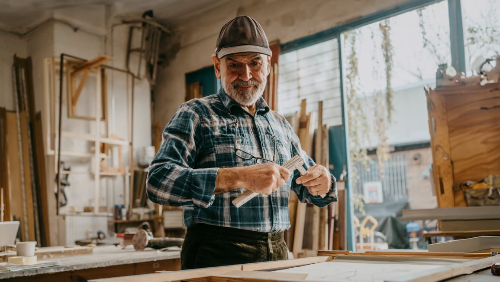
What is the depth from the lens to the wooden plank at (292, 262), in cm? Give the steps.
Edge pixels: (240, 269), (332, 258)
True size across the line of sight: about 26.4 cm
Size in the image = sqrt((332 - 240)^2 + (269 - 258)^2) = 93 px
Focal length: about 450 px
Depth = focal length * true size / size in the image = 450 * 26.4 / 93 = 127.7 cm
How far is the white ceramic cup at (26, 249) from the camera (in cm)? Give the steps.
Edge pixels: (15, 248), (35, 248)
True size across the line of sight: about 11.3 cm
Size in the image = 35 - 15 = 20 px
Depth = focal length * true size / size in the image = 450 * 11.3 / 20 = 254.2 cm
